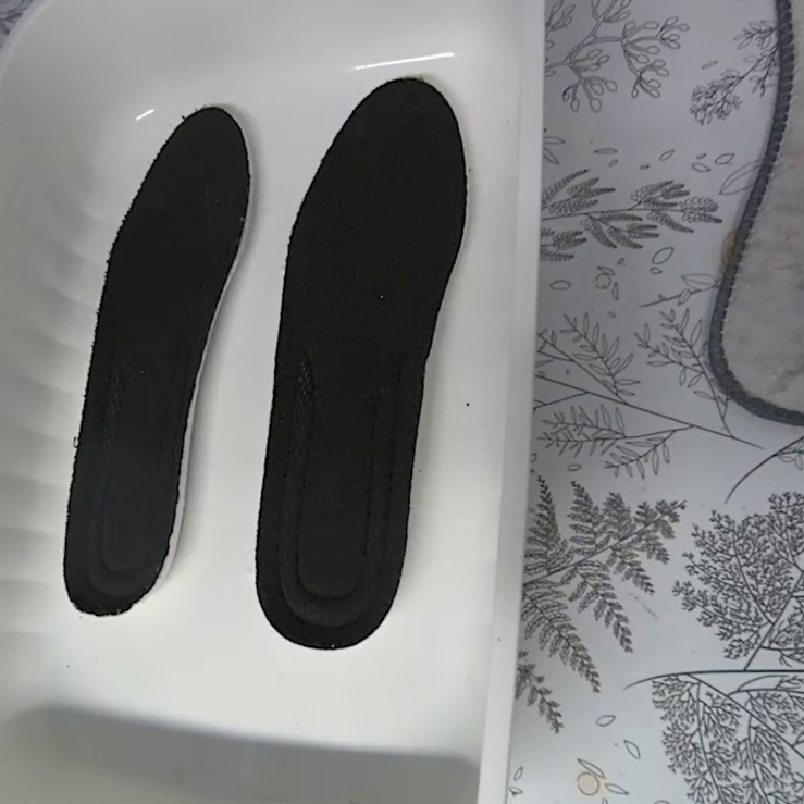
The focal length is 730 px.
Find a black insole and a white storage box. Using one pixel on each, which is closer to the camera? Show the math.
Black insole: pixel (181, 231), depth ≈ 35.1 cm
White storage box: pixel (217, 784), depth ≈ 30.5 cm
Depths: 30.5 < 35.1
Closer to the camera: white storage box
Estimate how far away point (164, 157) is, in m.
0.363
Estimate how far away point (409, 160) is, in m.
0.321
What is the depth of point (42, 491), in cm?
34.6
